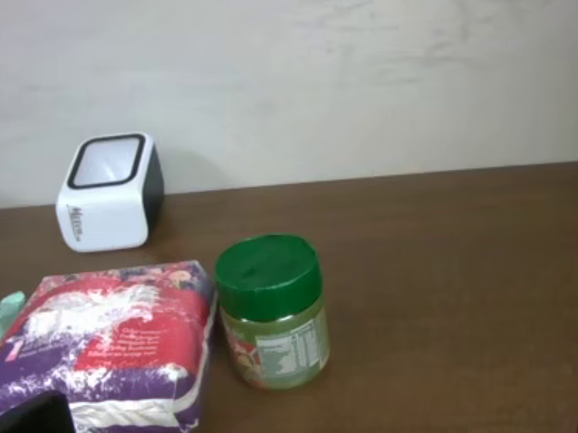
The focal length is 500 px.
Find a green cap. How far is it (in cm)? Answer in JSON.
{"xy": [268, 269], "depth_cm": 30.7}
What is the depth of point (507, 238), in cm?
47.2
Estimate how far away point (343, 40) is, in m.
0.55
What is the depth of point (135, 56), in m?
0.56
